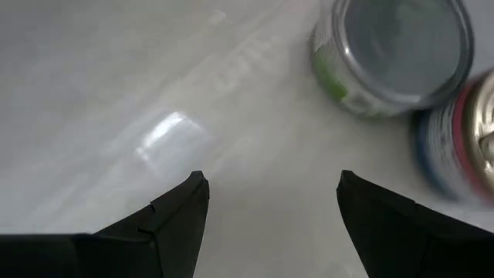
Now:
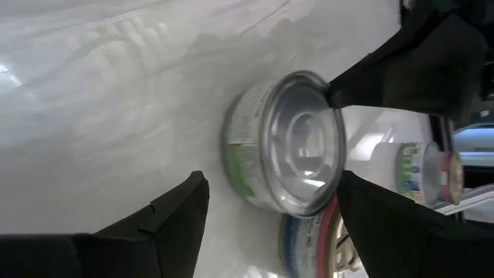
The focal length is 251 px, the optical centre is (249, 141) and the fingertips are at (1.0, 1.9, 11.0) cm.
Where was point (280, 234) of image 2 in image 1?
[410, 143]
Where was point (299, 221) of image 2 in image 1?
[427, 122]
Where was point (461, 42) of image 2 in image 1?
out of view
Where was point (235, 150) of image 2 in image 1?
[320, 55]
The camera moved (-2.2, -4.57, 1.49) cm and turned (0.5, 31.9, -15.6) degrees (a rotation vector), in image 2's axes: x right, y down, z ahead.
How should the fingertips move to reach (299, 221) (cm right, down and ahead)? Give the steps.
Same point in image 1: (427, 122)
Lens distortion: small
With the camera's turn undone = (427, 122) rotated by (-0.5, -31.9, 15.6) degrees = (264, 150)
Shift in y = 150 - 221 = -71 px
Pixels from centre = 150 - 141 = 9 px
Depth = (focal length × move down - pixels from centre × move ahead) / shift = (251 × (-4.57) - 9 × 1.49) / (-71) = (-1147.07 - 13.41) / (-71) = -1160.48 / (-71) = 16.3 cm
Right of the camera = (x - centre x) × depth / focal length = (299 - 249) × 16.3 / 251 = 3.2 cm
Down from the camera = (y - centre y) × depth / focal length = (221 - 141) × 16.3 / 251 = 5.2 cm
Offset = (right, down, depth) - fingertips = (3.2, 5.2, 16.3) - (1.0, 1.9, 11.0) = (2.2, 3.3, 5.3) cm
Would the fingertips close on that exact spot? no
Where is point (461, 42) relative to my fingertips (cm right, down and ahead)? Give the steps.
Same point in image 1: out of view, so can't triangulate
Depth ≈ 12.2 cm
Right of the camera ≈ 10.5 cm
Down from the camera ≈ -4.8 cm
Offset = (right, down, depth) - fingertips = (10.5, -4.8, 12.2) - (1.0, 1.9, 11.0) = (9.5, -6.7, 1.2) cm
Would the fingertips close on that exact spot? no
